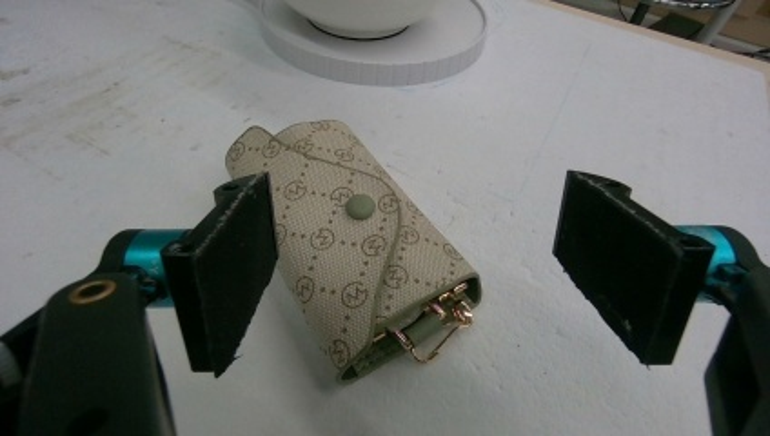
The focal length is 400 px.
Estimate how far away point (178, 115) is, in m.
0.214
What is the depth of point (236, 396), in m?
0.124
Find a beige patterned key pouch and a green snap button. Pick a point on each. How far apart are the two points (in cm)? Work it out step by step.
Beige patterned key pouch: pixel (384, 284), depth ~ 12.5 cm
Green snap button: pixel (360, 206), depth ~ 13.5 cm
Offset across the image ~ 2.6 cm
Depth offset = 13.5 - 12.5 = 1.0 cm
Distance = sqrt(offset across the image**2 + depth offset**2) = sqrt(2.6**2 + 1.0**2) = 2.8 cm
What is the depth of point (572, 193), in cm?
10.1
